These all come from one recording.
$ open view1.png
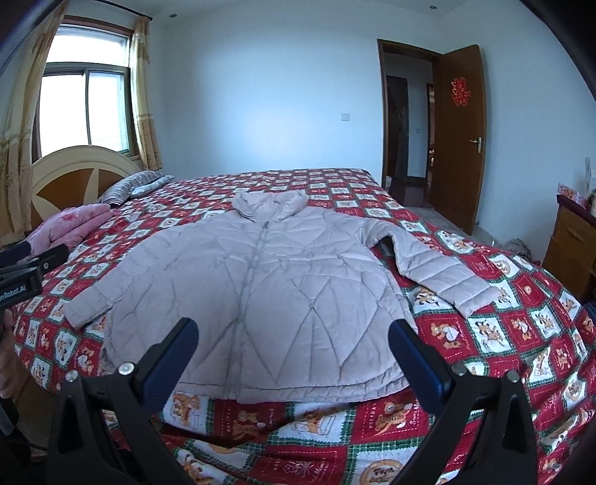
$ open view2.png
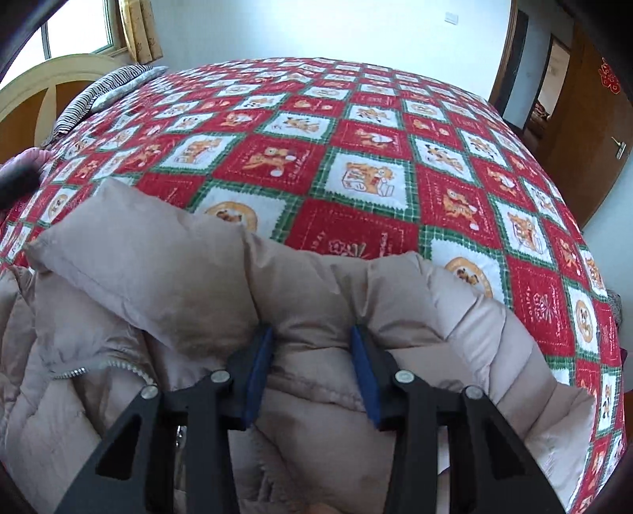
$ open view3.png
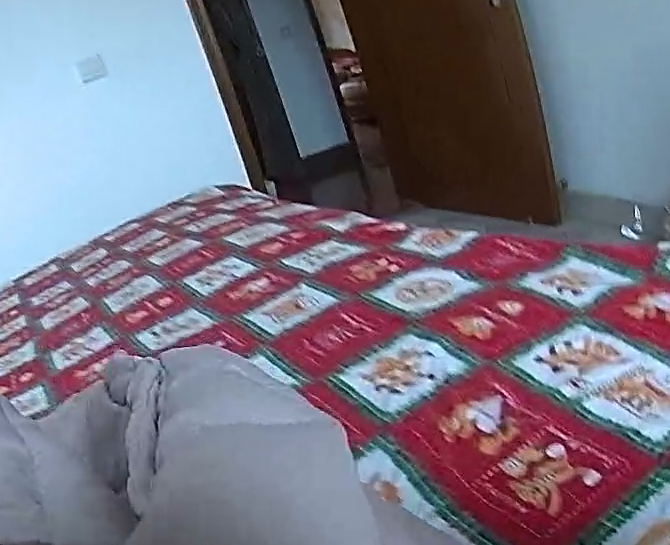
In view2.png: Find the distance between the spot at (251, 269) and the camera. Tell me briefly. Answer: Around 12.1 cm.
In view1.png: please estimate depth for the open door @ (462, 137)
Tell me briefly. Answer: 158.8 cm or so.
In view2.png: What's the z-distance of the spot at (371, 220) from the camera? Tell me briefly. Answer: Close to 16.7 cm.
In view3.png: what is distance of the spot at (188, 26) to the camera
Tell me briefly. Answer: Depth: 216.6 cm.
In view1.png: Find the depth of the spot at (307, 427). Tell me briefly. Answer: Approximately 19.5 cm.
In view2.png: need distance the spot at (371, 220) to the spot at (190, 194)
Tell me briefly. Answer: Best guess: 14.6 cm.
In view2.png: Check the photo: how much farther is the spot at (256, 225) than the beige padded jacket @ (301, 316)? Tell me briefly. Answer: Estimated 4.9 cm.
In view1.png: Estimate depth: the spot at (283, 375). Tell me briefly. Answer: Close to 23.8 cm.
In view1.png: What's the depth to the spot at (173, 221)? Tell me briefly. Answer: Looks like 78.0 cm.
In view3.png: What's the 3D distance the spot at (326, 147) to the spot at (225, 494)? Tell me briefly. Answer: I get 432.8 cm.
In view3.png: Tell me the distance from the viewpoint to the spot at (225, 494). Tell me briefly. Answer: Somewhere near 7.7 cm.
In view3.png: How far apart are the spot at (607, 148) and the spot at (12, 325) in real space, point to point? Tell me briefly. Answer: It's about 188.6 cm.
